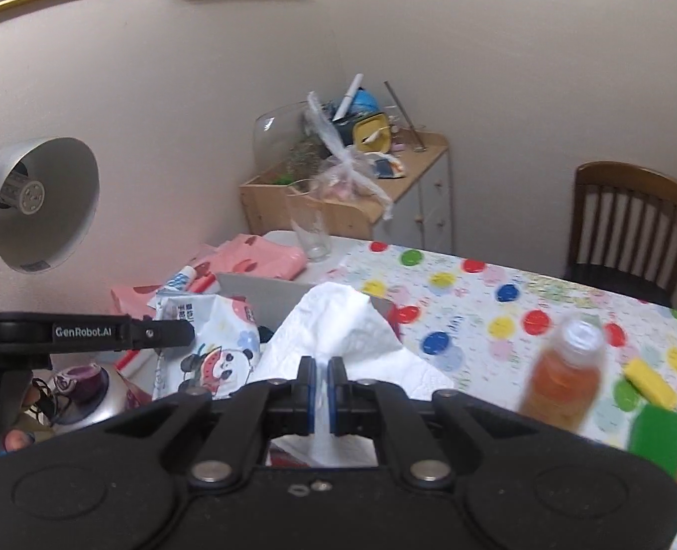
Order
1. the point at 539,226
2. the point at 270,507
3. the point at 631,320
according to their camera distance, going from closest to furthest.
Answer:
the point at 270,507 < the point at 631,320 < the point at 539,226

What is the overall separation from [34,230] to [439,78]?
115.1cm

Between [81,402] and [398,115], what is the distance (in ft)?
3.674

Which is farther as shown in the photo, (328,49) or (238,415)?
(328,49)

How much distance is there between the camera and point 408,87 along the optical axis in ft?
3.649

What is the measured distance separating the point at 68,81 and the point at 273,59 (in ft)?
1.899

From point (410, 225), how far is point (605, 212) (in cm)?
67.9

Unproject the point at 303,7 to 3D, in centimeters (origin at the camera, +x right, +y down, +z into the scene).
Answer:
(-9.9, -84.2, 94.3)

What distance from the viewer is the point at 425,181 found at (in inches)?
39.22

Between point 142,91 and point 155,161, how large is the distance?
15.5 cm

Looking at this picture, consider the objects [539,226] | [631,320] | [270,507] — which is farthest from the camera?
[539,226]

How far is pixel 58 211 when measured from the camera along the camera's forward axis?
311 millimetres

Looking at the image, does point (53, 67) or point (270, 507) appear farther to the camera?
point (53, 67)

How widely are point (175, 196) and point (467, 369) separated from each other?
0.665m

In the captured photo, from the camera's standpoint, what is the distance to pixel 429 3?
90.1 centimetres

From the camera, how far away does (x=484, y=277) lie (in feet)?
1.920

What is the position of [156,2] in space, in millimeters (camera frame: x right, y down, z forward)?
(-383, -587, 562)

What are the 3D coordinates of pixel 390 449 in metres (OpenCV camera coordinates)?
(0.010, 0.034, 0.066)

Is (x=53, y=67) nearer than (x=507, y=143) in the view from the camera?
Yes

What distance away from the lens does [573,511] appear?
40mm

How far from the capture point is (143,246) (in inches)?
27.29

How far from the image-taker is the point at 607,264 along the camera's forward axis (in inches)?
40.46

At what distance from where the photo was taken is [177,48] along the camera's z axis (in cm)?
64.8
